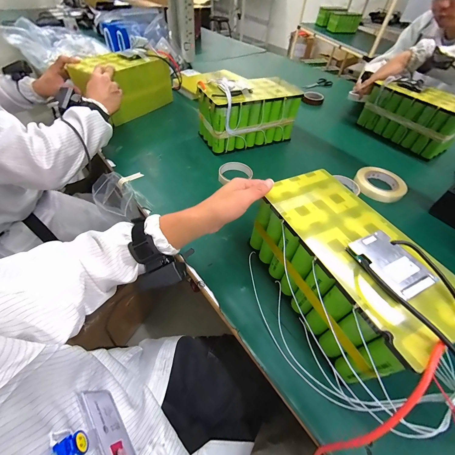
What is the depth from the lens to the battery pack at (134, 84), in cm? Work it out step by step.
Edge pixels: (69, 76), (170, 76)
Real span across the line of sight ≈ 34.8 cm
Apparent span = 170 - 69 = 101 px
Focal length ≈ 230 px
Depth = focal length * real span / apparent span = 230 * 34.8 / 101 = 79.2 cm
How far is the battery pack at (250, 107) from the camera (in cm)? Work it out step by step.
Edge pixels: (198, 98), (302, 98)
Real span across the line of sight ≈ 31.1 cm
Apparent span = 302 - 198 = 104 px
Depth = focal length * real span / apparent span = 230 * 31.1 / 104 = 68.8 cm
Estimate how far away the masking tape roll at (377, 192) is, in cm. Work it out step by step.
Edge pixels: (355, 174), (404, 195)
Real span across the line of sight ≈ 14.6 cm
Apparent span = sqrt((404 - 355)^2 + (195 - 174)^2) = 53 px
Depth = focal length * real span / apparent span = 230 * 14.6 / 53 = 63.4 cm
